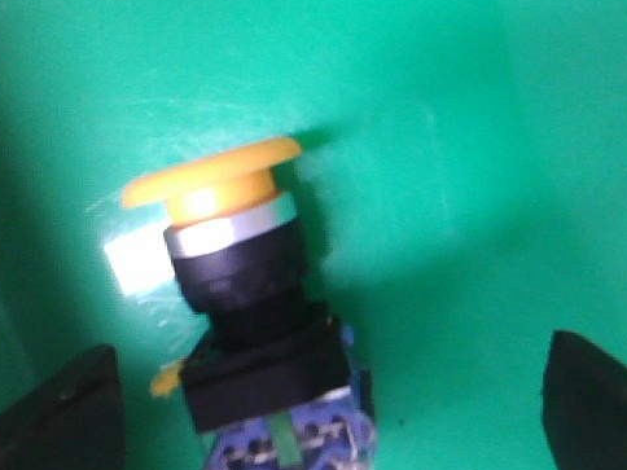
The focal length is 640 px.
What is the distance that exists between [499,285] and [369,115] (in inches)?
2.12

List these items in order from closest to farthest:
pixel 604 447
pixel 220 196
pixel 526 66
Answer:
pixel 604 447
pixel 220 196
pixel 526 66

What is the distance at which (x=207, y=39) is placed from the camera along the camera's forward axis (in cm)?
16.0

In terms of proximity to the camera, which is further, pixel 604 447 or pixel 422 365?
pixel 422 365

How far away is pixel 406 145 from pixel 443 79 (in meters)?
0.019

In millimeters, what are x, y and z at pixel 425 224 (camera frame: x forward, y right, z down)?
(161, 28, -3)

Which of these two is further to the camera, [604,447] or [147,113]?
[147,113]

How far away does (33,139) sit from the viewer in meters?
0.163

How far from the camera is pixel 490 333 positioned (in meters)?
0.162

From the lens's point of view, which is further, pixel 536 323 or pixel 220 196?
pixel 536 323

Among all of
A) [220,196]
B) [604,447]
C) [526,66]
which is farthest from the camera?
[526,66]

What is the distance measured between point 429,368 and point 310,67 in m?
0.082

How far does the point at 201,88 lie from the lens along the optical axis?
0.161m

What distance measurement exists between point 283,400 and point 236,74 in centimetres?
8.1

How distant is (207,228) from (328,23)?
6.4 cm

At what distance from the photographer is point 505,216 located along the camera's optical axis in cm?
16.0

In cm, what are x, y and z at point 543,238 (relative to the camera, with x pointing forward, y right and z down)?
(16.0, 5.8, 0.1)

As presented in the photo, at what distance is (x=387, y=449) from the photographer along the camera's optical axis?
0.165 m

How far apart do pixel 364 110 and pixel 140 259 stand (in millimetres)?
68

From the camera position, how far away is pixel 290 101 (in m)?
0.160

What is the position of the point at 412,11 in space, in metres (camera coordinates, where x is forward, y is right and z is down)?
(0.157, 0.025, -0.056)

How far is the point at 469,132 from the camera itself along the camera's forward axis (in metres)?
0.158

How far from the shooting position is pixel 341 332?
0.138 m
